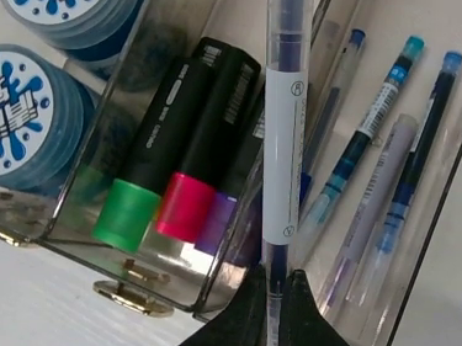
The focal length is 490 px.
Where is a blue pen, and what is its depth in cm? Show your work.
Location: (375, 271)
Edges: (357, 311), (460, 54)
Apparent size = √((460 − 357)² + (311 − 54)²) = 277 px
Actual size ≈ 14.8 cm
Depth = focal length × actual size ÷ apparent size = 490 × 14.8 ÷ 277 = 26.2 cm
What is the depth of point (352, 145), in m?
0.26
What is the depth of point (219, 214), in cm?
25.1
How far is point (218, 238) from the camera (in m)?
0.25
